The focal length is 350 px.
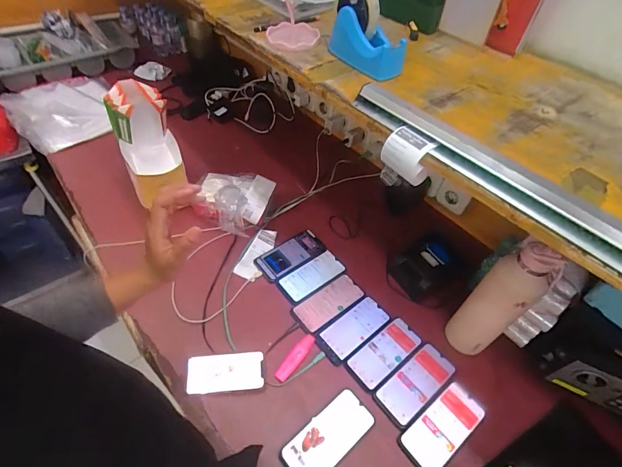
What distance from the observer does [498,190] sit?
41.5 cm

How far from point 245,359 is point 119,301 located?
0.918 ft

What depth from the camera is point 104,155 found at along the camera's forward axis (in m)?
1.020

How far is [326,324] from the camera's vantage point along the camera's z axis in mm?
729

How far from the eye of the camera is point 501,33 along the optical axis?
0.656 metres

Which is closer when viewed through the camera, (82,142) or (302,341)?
(302,341)

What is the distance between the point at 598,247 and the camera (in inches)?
14.15

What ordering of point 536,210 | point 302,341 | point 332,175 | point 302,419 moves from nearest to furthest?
1. point 536,210
2. point 302,419
3. point 302,341
4. point 332,175

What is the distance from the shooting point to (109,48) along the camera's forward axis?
4.195ft

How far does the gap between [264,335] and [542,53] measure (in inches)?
29.97

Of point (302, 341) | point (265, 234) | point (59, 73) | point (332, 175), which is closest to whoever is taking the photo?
point (302, 341)

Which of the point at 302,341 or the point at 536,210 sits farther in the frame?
the point at 302,341

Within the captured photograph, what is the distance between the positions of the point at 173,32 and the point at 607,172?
58.47 inches

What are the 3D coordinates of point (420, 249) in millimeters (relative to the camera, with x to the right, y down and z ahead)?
(251, 37, 795)

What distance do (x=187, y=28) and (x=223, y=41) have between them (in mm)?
184

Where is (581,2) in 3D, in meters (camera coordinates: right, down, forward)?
(0.461, -0.394, 0.594)

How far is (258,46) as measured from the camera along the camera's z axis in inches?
24.47

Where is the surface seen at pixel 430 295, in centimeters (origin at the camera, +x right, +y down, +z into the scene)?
(27.7, 14.4, 80.6)

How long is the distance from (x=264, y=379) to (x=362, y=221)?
48.8 centimetres

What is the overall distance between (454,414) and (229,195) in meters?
0.613

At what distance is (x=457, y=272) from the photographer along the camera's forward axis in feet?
2.536

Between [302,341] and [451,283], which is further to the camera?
[451,283]

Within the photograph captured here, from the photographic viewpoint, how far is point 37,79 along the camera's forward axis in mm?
1211
